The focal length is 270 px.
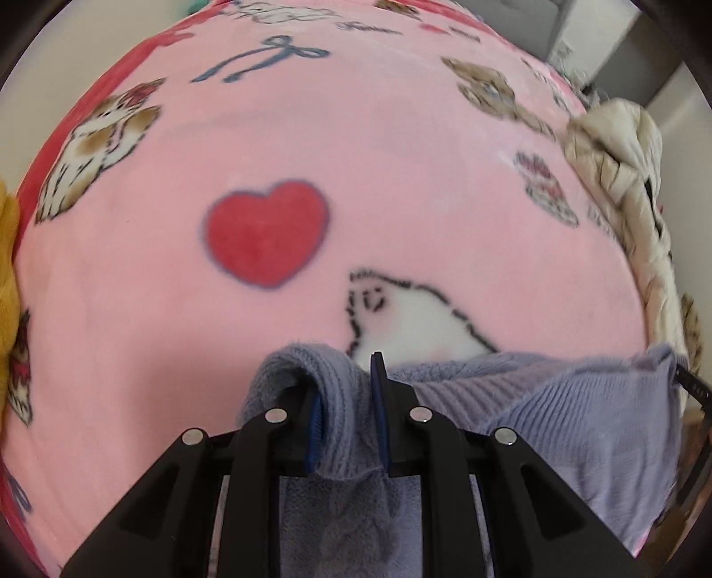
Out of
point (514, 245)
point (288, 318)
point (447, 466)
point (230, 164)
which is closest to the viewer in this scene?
point (447, 466)

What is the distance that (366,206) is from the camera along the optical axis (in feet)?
0.612

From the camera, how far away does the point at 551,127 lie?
1.049ft

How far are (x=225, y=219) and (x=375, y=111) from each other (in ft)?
0.598

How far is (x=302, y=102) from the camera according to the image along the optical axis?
0.214m

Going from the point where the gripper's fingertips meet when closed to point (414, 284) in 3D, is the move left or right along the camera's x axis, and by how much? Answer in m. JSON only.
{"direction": "right", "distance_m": 0.039}

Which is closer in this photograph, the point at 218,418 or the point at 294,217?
the point at 218,418

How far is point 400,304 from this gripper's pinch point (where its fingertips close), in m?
0.059

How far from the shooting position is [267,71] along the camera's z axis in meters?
0.229

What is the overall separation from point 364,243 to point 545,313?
16.6 cm

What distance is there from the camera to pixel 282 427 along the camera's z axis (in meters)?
0.073

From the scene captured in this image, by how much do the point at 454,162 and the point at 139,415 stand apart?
0.319 m

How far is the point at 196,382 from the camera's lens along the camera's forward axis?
0.133m

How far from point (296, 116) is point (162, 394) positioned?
0.797 feet

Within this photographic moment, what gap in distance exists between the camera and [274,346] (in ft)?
0.485

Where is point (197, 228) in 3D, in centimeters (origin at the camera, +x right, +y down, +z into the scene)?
(-10.6, -4.9, 15.9)

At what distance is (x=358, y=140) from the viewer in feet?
0.678

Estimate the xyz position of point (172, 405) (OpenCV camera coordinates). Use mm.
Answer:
(-106, 61, 126)

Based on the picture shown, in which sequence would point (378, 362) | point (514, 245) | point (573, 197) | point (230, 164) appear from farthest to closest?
point (573, 197), point (514, 245), point (230, 164), point (378, 362)

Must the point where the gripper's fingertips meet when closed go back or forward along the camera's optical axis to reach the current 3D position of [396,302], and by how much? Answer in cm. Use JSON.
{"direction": "forward", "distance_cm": 4.0}

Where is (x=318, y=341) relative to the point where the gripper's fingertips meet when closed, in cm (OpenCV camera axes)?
(-2.0, -1.2, 2.3)

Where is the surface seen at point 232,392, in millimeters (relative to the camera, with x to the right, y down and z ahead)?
(-68, 51, 136)

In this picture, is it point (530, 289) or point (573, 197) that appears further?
point (573, 197)

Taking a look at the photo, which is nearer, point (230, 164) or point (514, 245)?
point (230, 164)

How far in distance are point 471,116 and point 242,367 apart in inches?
14.08

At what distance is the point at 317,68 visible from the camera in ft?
0.791

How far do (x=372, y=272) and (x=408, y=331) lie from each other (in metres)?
0.043
